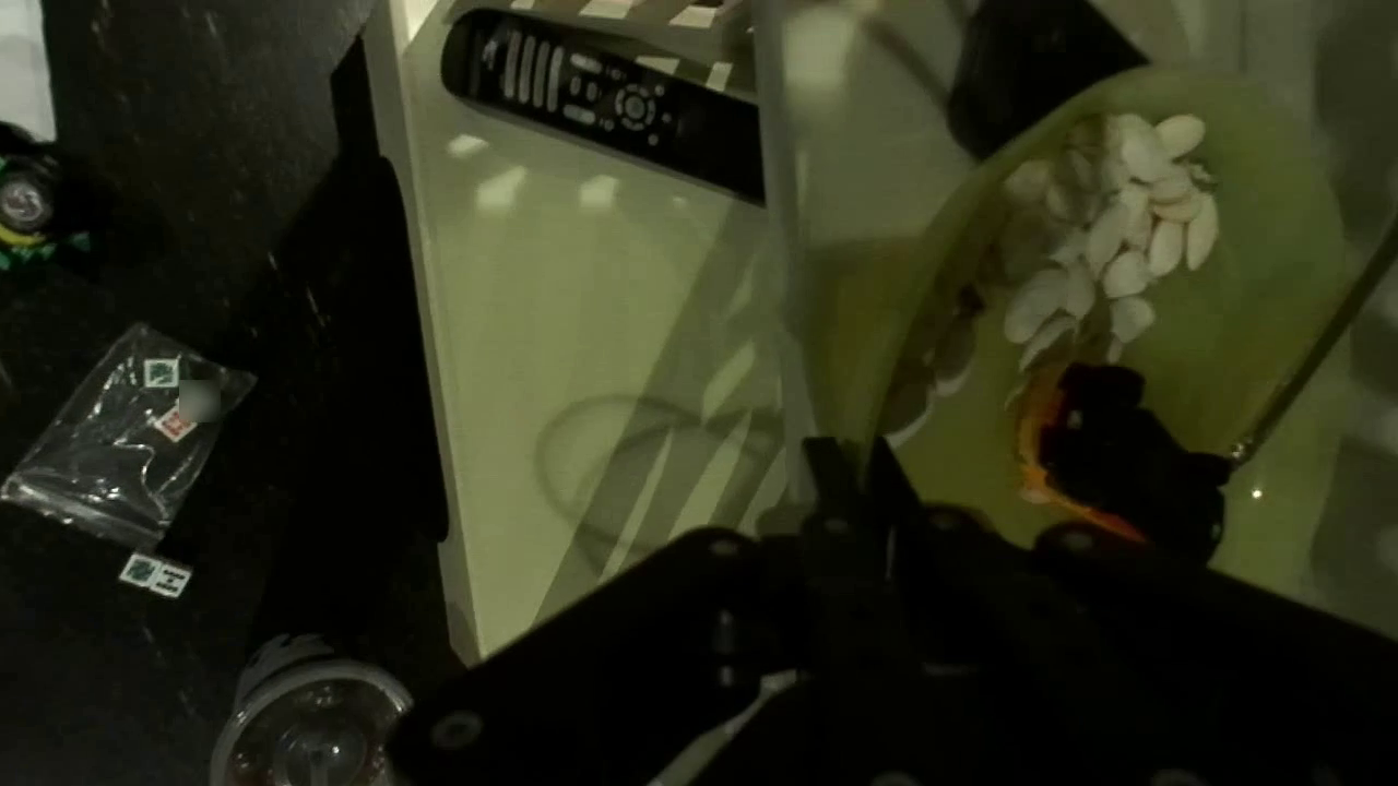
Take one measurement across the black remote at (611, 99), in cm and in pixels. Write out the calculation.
Actual size ≈ 5.5 cm
Edges: (597, 143), (625, 60)
Apparent size = √((625 - 597)² + (143 - 60)²) = 88 px
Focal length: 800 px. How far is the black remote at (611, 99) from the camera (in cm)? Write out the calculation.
Depth = focal length · actual size / apparent size = 800 · 5.5 / 88 = 50.0 cm
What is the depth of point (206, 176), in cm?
48.8
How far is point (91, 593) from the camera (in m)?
0.47
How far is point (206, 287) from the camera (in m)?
0.49
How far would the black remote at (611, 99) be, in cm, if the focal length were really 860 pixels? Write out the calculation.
Depth = focal length · actual size / apparent size = 860 · 5.5 / 88 = 53.8 cm
